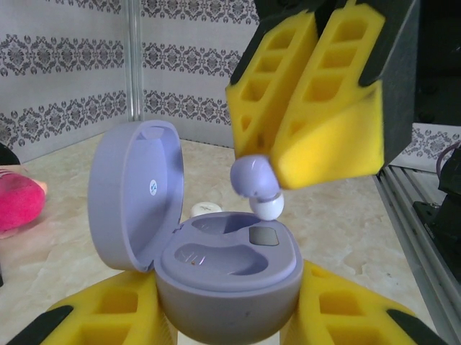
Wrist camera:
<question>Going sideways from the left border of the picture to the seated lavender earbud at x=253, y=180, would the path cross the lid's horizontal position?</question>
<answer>Yes.</answer>
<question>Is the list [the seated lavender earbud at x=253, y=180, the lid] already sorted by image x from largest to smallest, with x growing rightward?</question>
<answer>Yes.</answer>
